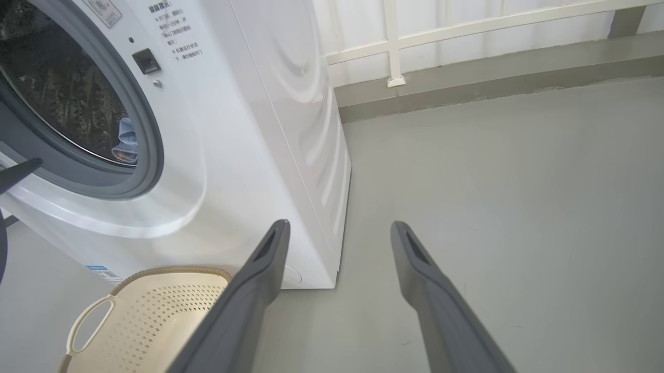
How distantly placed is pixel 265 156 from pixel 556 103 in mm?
966

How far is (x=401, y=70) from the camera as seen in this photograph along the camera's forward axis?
110.5 cm

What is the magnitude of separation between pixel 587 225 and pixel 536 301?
204 mm

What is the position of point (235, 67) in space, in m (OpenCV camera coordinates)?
(-0.092, -0.113, 0.242)

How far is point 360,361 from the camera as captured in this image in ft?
1.290

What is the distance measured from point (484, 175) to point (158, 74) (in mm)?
682

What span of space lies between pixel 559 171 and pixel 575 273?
0.282m

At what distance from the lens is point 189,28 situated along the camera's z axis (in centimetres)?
21.4

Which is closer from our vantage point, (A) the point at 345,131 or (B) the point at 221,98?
(B) the point at 221,98

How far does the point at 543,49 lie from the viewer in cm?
96.6

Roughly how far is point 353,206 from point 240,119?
0.449 meters

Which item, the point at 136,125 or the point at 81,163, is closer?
the point at 136,125

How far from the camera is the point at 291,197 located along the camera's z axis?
1.104 feet

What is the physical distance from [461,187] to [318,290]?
0.421m

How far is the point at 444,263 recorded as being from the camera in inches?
19.08

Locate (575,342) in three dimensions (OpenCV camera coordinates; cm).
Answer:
(34.0, 22.1, 33.7)

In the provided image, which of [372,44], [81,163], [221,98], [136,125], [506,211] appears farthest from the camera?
[372,44]

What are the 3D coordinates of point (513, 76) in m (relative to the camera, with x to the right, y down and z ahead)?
(0.628, -0.377, 0.862)

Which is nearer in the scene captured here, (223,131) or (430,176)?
(223,131)

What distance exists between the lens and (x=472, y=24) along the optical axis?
0.896 m

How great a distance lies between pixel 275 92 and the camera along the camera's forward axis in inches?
12.38

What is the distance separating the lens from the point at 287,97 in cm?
34.9

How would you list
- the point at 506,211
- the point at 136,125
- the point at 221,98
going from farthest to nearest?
the point at 506,211 > the point at 136,125 > the point at 221,98
